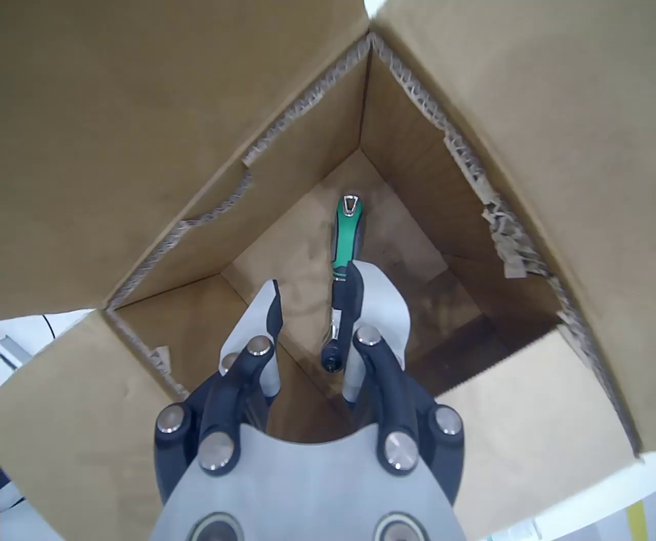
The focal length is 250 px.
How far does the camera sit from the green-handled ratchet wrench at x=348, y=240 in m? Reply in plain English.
0.259 m or so.

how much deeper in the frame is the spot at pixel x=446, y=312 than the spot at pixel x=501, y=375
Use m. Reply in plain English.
Roughly 0.143 m.

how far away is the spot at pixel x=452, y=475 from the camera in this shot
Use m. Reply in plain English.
Close to 0.060 m.

